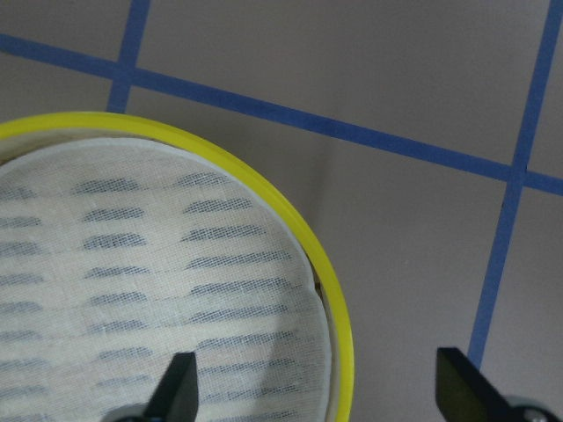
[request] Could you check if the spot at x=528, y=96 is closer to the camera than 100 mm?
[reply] No
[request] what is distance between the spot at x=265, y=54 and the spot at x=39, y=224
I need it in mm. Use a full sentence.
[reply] The estimated distance from the spot at x=39, y=224 to the spot at x=265, y=54 is 144 mm.
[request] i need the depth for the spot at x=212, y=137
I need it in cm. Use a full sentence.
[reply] Along the camera's viewing axis, the spot at x=212, y=137 is 22.2 cm out.
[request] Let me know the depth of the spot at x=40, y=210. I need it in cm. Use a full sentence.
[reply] The spot at x=40, y=210 lies at roughly 19.3 cm from the camera.
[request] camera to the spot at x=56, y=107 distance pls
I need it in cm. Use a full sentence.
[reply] The z-distance from the camera to the spot at x=56, y=107 is 21.6 cm.
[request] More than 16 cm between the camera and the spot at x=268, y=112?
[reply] Yes
